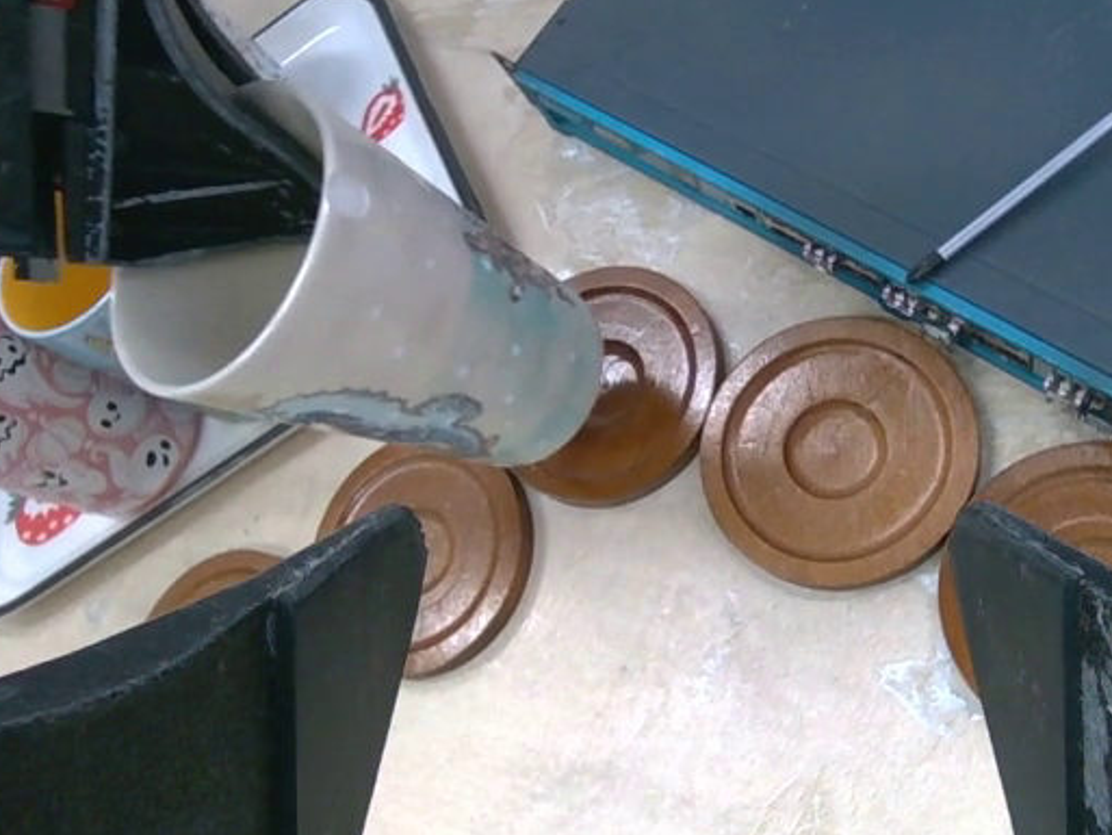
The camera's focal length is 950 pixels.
Would taping a card over the left half of the image leave the brown ringed coaster at (842, 424) mostly uncovered?
Yes
To protect a centred gripper from the brown ringed coaster at (842, 424), on which side should a bumper pad go, left or right?
Right
